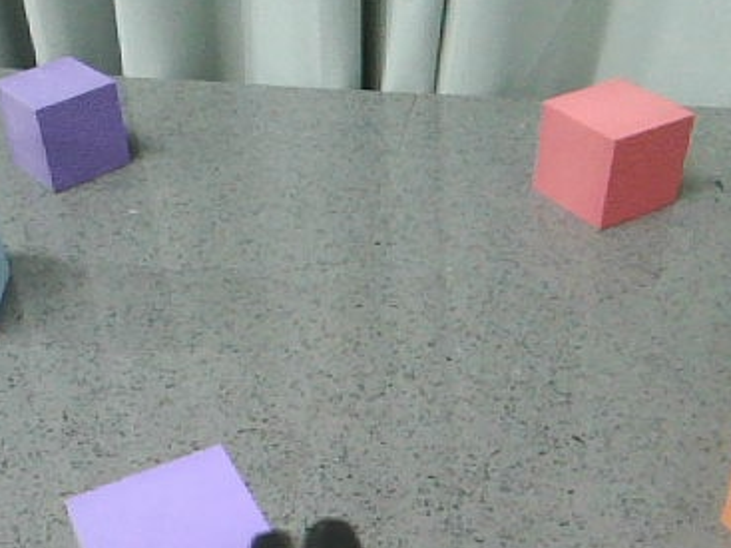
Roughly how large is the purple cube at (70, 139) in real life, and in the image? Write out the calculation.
Actual span ≈ 8.3 cm
Endpoints: (45, 63), (85, 182)
Apparent span = √((85 − 45)² + (182 − 63)²) = 126 px
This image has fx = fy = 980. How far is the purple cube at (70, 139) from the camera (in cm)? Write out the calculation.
Depth = focal length × actual span / apparent span = 980 × 8.3 / 126 = 64.6 cm
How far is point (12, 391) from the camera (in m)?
0.494
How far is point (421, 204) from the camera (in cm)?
61.7
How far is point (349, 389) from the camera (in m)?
0.484
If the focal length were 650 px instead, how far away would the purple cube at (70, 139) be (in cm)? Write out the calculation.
Depth = focal length × actual span / apparent span = 650 × 8.3 / 126 = 42.8 cm
